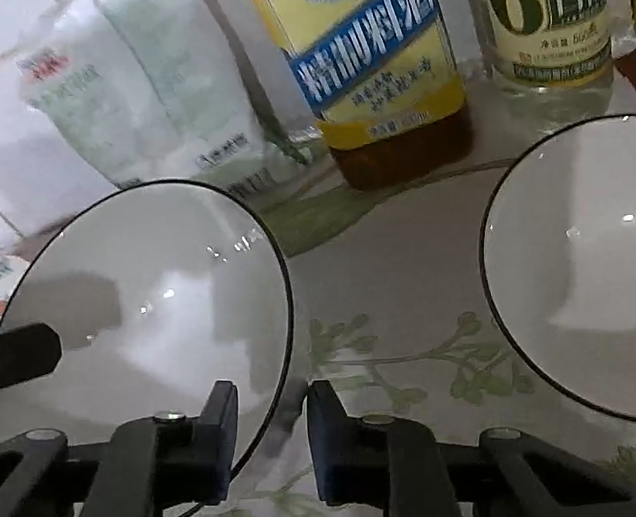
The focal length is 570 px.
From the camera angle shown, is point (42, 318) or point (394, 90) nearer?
point (42, 318)

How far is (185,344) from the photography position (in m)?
0.193

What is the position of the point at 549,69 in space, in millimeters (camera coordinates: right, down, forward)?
(111, -89, 246)

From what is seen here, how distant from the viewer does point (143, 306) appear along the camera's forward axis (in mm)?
195

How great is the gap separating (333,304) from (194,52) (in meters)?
0.140

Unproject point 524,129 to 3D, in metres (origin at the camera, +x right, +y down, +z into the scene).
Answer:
(0.107, -0.066, 0.278)

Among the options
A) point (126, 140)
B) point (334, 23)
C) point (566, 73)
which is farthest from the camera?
point (126, 140)

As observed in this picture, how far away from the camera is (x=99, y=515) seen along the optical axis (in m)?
0.063

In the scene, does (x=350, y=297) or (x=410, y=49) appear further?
(x=350, y=297)

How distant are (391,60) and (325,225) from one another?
0.093 meters

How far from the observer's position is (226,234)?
0.177 metres

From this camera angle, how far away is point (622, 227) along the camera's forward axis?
20.7cm

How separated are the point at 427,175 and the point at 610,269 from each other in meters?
0.110

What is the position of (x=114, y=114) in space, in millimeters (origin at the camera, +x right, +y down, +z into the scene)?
(-104, -75, 277)

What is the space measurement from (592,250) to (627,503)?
168mm

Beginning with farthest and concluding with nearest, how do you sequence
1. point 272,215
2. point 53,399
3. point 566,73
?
point 272,215 > point 566,73 > point 53,399

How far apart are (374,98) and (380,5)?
0.155 ft

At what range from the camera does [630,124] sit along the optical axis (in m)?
0.193

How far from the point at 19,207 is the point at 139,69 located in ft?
0.598

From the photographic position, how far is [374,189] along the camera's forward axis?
298mm

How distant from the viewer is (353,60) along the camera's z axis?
0.240 m

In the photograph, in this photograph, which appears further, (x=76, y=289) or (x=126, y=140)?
(x=126, y=140)

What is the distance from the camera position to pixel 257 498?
0.223 metres
